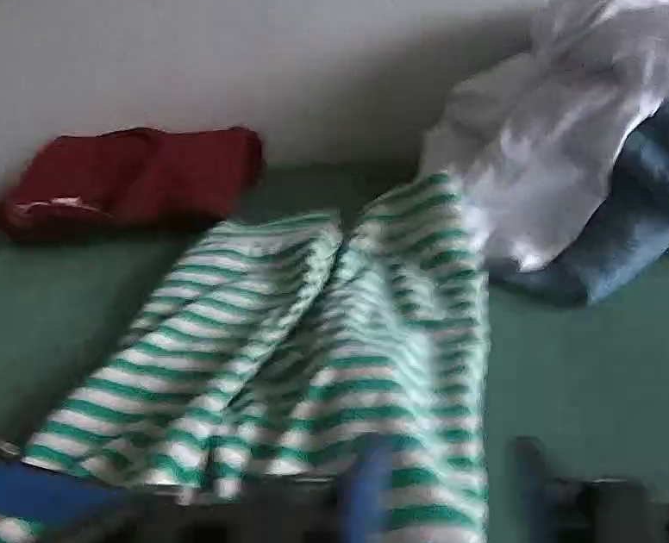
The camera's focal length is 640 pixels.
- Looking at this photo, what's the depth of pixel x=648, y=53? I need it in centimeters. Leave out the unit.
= 43.0
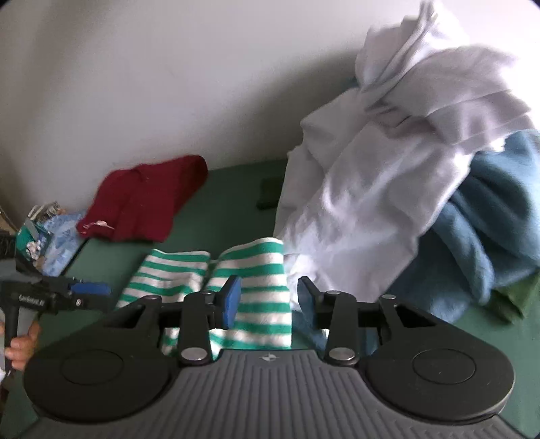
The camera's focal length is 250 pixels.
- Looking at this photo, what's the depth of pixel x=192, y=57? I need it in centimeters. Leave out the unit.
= 34.9
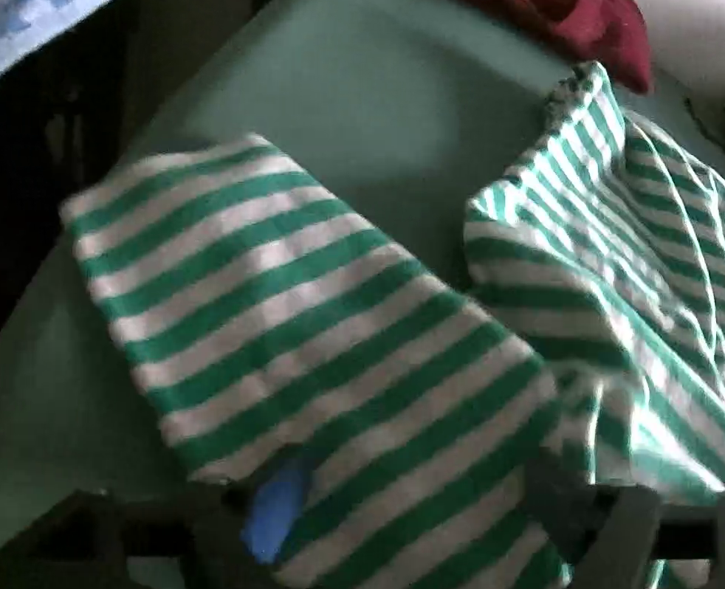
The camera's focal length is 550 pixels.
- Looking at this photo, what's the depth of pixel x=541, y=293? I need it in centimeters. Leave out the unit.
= 20.5
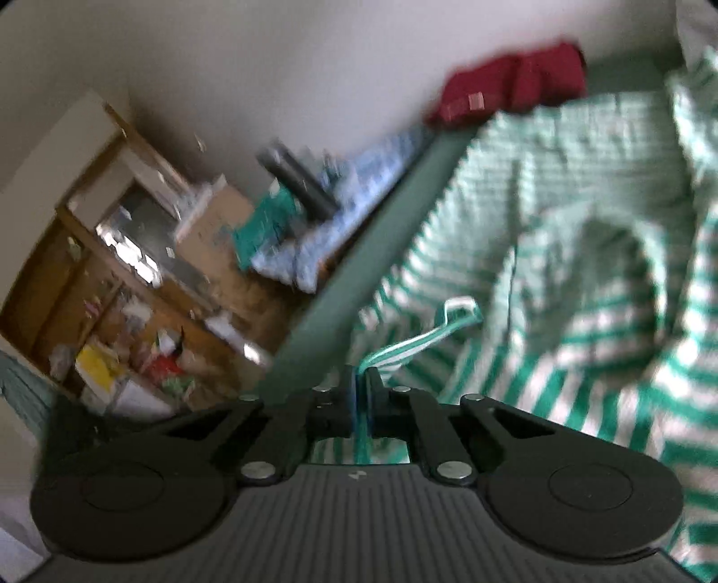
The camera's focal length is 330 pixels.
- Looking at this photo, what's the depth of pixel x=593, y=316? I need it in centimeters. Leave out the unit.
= 15.9
